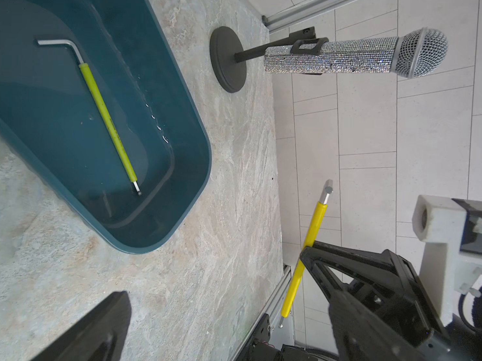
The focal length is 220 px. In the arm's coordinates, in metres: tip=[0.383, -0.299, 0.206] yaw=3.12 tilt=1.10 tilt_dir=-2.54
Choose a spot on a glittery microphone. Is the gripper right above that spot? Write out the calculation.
Glittery microphone: pixel (332, 56)
Spot straight below the gripper: (53, 247)
Offset right in the picture ≈ 0.228 m
Offset up in the picture ≈ 0.217 m
Picture right, in the arm's axes = (cos(yaw), sin(yaw)) = (cos(3.12), sin(3.12)) = (-1.000, 0.022)
Picture up, in the arm's axes = (-sin(yaw), cos(yaw)) = (-0.022, -1.000)
Move = offset right · picture right + offset up · picture up = 0.228 · (-1.000, 0.022) + 0.217 · (-0.022, -1.000) = (-0.233, -0.212) m
Target = tip + move = (0.383, -0.299) + (-0.233, -0.212) = (0.150, -0.511) m
Length of the move = √((-0.233)² + (-0.212)²) = 0.315 m
Lined up (within 0.02 m)? 0.315 ≥ 0.02, so no
